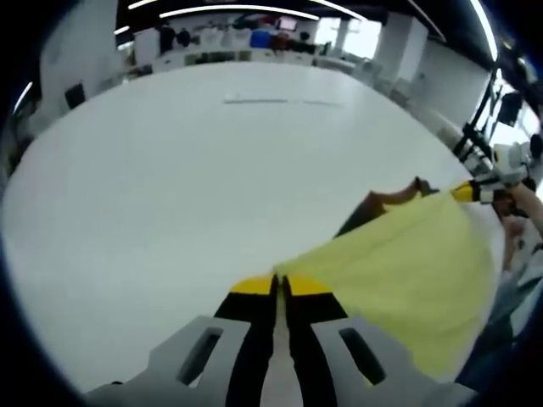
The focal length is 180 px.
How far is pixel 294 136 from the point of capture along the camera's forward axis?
24.6cm

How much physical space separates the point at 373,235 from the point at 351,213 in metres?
0.032

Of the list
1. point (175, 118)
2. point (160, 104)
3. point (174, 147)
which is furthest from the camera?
point (160, 104)

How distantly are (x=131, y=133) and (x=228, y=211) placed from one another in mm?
255

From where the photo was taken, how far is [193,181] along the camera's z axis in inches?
6.69

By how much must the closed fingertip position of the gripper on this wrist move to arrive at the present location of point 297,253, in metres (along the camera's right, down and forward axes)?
(0.018, -0.007, 0.013)

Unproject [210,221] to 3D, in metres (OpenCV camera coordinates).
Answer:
(-0.057, 0.019, 0.144)

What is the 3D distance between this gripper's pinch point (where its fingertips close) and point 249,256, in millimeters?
21

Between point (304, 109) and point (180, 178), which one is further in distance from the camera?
point (304, 109)

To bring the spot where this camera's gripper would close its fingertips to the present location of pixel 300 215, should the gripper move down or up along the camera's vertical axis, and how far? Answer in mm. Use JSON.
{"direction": "up", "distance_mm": 36}

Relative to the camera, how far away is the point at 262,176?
18.6cm

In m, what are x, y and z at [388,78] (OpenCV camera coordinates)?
(2.347, -2.578, 2.660)

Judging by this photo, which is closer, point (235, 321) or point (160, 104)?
point (235, 321)

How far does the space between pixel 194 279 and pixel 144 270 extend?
0.046 m

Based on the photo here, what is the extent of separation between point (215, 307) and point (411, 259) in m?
0.181

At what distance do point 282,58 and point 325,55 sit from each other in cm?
149.4

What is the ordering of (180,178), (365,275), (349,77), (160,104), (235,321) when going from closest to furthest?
(235,321) → (365,275) → (180,178) → (160,104) → (349,77)

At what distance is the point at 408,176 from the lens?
234 mm

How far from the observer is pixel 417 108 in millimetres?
2937

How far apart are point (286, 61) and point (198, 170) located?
88.83 inches

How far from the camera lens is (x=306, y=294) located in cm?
8.4

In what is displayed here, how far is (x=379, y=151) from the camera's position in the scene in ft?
0.870

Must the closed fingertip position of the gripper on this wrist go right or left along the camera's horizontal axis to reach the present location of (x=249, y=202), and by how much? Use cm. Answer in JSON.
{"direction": "left", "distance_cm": 2.4}

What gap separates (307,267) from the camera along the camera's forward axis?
0.415 feet

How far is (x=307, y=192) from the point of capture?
0.181 meters

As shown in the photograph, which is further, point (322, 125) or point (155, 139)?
point (322, 125)

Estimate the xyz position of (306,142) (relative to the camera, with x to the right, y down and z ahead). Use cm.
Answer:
(4.0, -7.8, 24.0)
